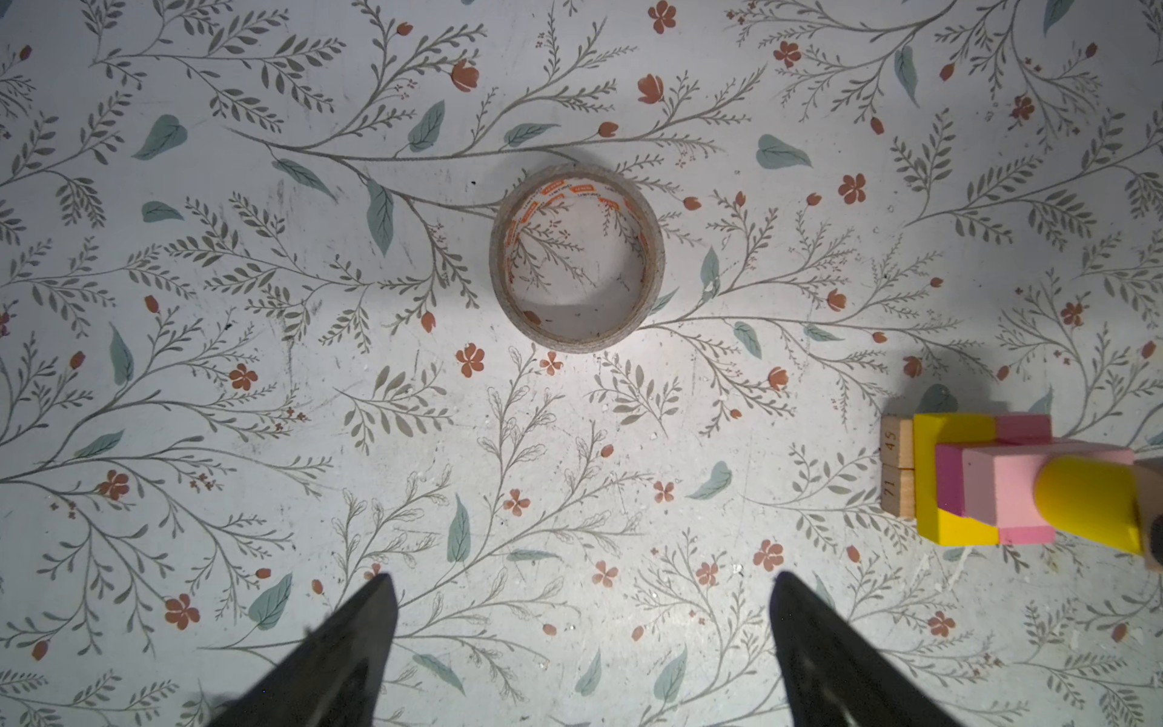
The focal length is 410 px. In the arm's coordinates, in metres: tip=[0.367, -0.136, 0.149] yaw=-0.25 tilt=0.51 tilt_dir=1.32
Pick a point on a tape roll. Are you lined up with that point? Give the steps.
Tape roll: pixel (513, 252)
Where the gripper would land: (577, 473)
Offset right in the picture ≈ -0.036 m
Offset up in the picture ≈ 0.116 m
Picture right, in the arm's axes = (cos(yaw), sin(yaw)) = (cos(-0.25), sin(-0.25)) = (0.969, -0.247)
Picture up, in the arm's axes = (-sin(yaw), cos(yaw)) = (0.247, 0.969)
Move = offset right × picture right + offset up × picture up = -0.036 × (0.969, -0.247) + 0.116 × (0.247, 0.969) = (-0.006, 0.121) m
Goal = tip + move = (0.367, -0.136) + (-0.006, 0.121) = (0.361, -0.015) m
Distance to move = √((-0.006)² + 0.121²) = 0.121 m
Lined up (within 0.02 m)? 0.121 ≥ 0.02, so no
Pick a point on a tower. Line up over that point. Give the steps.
Tower: pixel (1007, 486)
Where the gripper would land: (577, 473)
Offset right in the picture ≈ 0.182 m
Offset up in the picture ≈ 0.006 m, after correcting for the viewing angle (in raw pixels, the point is below the landing spot)
Picture right, in the arm's axes = (cos(yaw), sin(yaw)) = (cos(-0.25), sin(-0.25)) = (0.969, -0.247)
Picture up, in the arm's axes = (-sin(yaw), cos(yaw)) = (0.247, 0.969)
Move = offset right × picture right + offset up × picture up = 0.182 × (0.969, -0.247) + 0.006 × (0.247, 0.969) = (0.178, -0.039) m
Goal = tip + move = (0.367, -0.136) + (0.178, -0.039) = (0.545, -0.175) m
Distance to move = √(0.178² + (-0.039)²) = 0.182 m
Already lined up (within 0.02 m)? 0.182 ≥ 0.02, so no
